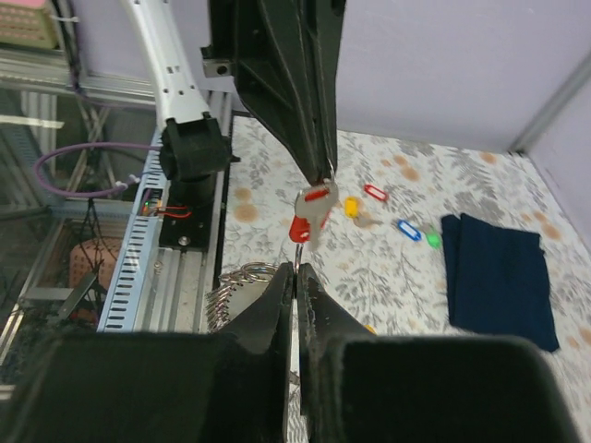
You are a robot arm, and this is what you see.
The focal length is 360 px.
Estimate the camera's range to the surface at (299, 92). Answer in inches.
6.6
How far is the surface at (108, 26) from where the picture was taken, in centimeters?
64.6
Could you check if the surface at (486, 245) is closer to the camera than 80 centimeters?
Yes
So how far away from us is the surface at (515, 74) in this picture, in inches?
30.2
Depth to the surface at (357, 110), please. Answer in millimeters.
818
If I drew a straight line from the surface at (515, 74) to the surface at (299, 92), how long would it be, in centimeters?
80.1
